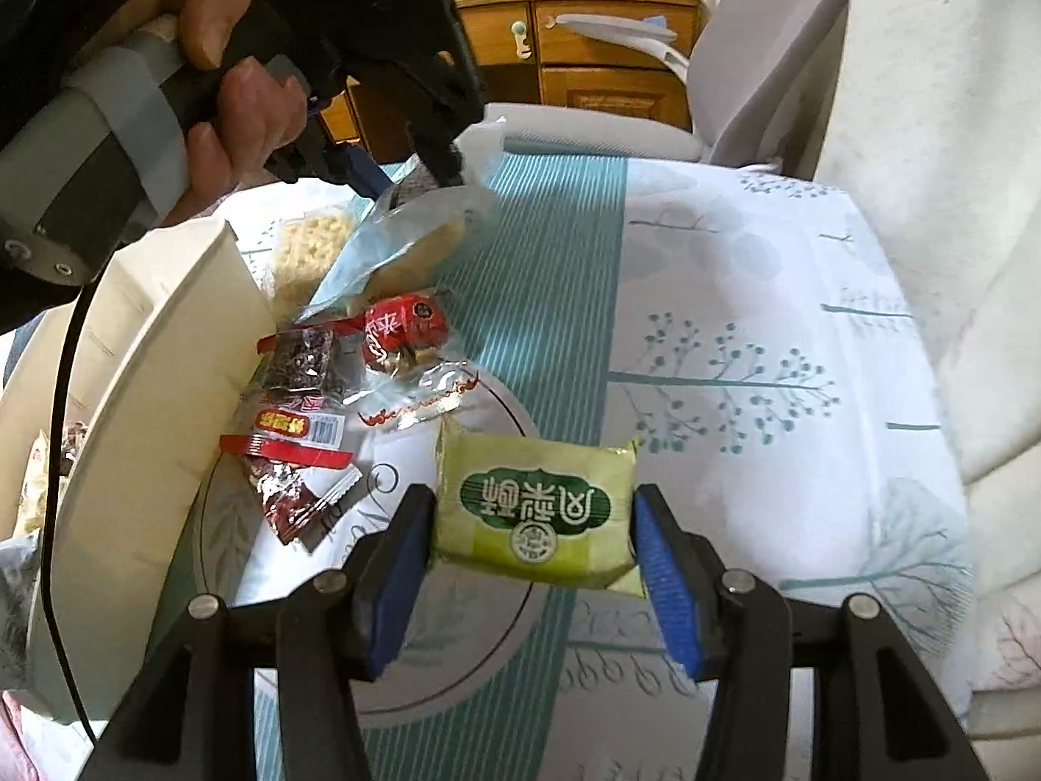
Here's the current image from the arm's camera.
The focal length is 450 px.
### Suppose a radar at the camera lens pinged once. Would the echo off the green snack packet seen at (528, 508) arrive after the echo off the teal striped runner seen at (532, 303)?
no

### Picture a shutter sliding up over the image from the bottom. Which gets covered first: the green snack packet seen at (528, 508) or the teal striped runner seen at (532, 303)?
the green snack packet

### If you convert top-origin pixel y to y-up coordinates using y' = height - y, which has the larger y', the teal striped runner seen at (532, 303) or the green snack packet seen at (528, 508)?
the teal striped runner

